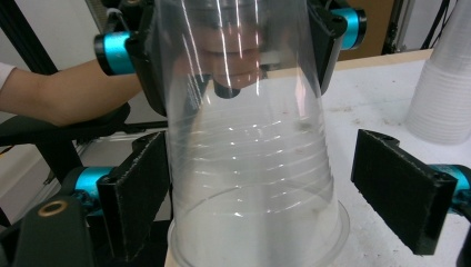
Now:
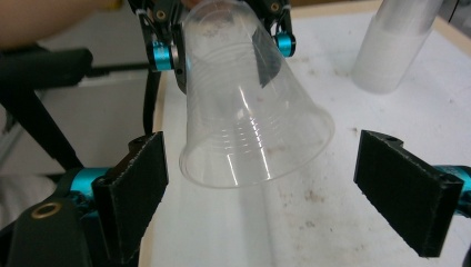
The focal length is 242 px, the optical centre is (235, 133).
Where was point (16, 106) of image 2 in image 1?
[54, 156]
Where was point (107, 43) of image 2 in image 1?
[146, 104]
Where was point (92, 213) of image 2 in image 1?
on the gripper
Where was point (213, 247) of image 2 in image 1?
out of view
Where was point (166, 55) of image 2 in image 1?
moved
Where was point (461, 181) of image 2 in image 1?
on the gripper
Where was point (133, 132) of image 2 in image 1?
hidden
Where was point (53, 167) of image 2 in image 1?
hidden
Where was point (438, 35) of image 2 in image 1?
out of view
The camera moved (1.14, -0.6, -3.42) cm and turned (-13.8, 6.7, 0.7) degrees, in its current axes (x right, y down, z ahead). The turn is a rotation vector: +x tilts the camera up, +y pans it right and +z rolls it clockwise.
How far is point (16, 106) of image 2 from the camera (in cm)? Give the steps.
In image 1: (54, 156)
Lens distortion: small
Corrected for the turn = (54, 156) rotated by (13.8, -6.7, -0.7) degrees = (4, 99)
Disparity in x = 4 - 16 = -12 px
Pixels from centre = 4 - 235 = -231 px
Depth = (focal length * move right - pixels from centre * move ahead) / disparity = (242 * 1.14 - (-231) * (-3.42)) / (-12) = (275.88 - 790.02) / (-12) = -514.14 / (-12) = 42.8 cm
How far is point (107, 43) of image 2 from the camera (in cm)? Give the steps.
In image 1: (146, 104)
Lens distortion: small
Corrected for the turn = (146, 104) rotated by (13.8, -6.7, -0.7) degrees = (104, 40)
Disparity in x = 104 - 107 = -3 px, too small to triangulate
Estimated depth: about 164.2 cm
